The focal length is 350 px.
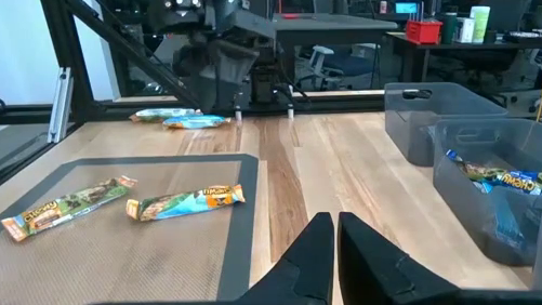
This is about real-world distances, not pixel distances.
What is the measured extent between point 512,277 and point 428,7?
3482 millimetres

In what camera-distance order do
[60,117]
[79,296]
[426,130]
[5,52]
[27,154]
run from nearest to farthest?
[79,296], [426,130], [27,154], [60,117], [5,52]

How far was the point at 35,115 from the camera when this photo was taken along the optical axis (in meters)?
0.77

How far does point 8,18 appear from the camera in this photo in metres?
2.81

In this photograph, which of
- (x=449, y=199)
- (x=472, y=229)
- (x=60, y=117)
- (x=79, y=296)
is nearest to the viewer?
(x=79, y=296)

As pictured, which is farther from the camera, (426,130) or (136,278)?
(426,130)

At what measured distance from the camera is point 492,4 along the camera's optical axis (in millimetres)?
2679

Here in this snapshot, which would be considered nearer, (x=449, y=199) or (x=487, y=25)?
(x=449, y=199)

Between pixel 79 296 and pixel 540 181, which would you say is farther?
pixel 540 181

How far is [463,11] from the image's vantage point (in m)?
2.40

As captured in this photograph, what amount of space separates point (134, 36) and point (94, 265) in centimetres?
49.3

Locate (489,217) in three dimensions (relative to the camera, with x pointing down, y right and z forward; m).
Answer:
(0.064, 0.215, 0.326)

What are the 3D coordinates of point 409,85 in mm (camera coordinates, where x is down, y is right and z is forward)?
(-123, 257, 637)

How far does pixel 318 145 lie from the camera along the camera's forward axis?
0.60 meters

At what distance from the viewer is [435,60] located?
10.956 ft

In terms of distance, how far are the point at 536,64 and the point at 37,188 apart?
13.588 ft

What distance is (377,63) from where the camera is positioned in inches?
117.27

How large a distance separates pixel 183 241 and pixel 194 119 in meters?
0.37

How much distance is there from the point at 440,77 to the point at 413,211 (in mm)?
3439

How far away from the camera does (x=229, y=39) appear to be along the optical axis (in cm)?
42.2

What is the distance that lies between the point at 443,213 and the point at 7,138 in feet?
2.44

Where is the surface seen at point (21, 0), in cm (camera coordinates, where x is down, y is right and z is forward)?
(-116.2, -190.6, 288.2)

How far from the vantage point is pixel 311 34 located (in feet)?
3.57
